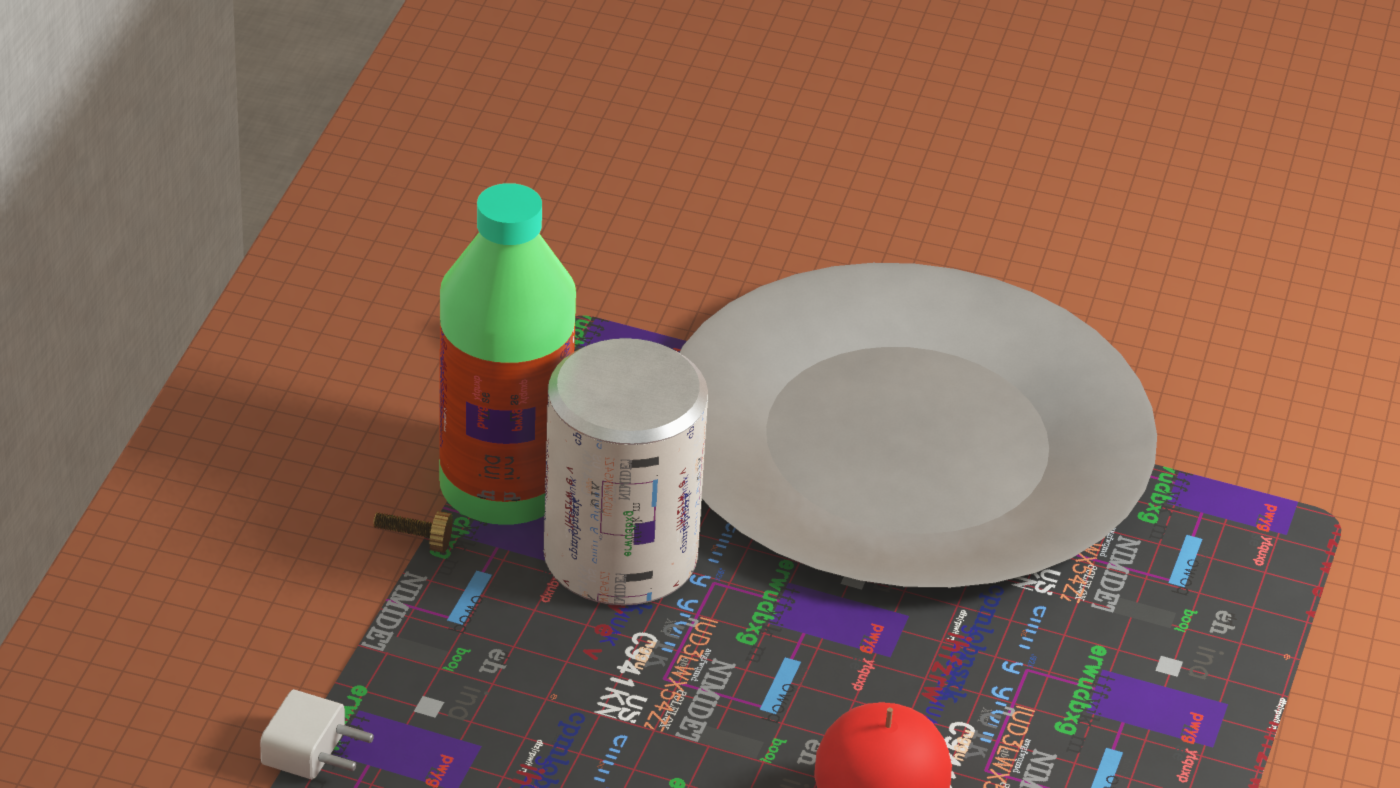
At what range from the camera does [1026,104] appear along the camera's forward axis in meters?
2.08

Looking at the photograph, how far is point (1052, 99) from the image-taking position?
2.08 m

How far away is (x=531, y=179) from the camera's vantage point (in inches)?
78.87

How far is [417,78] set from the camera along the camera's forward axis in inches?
81.46

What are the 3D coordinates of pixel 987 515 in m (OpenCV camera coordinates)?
(0.141, 0.060, 1.806)

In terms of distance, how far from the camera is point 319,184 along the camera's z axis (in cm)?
199.1

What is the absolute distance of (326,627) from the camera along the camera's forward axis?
1732mm

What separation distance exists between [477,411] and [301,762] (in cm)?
19.9

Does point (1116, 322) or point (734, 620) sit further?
point (1116, 322)

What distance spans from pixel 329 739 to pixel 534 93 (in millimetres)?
522

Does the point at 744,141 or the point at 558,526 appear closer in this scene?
the point at 558,526

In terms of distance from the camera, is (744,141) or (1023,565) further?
(744,141)

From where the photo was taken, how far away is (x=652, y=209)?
1988 millimetres

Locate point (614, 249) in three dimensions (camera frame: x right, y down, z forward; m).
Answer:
(-0.045, -0.077, 1.960)

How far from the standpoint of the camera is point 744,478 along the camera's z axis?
71.17 inches

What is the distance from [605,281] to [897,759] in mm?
418

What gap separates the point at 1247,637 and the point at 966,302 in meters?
0.26
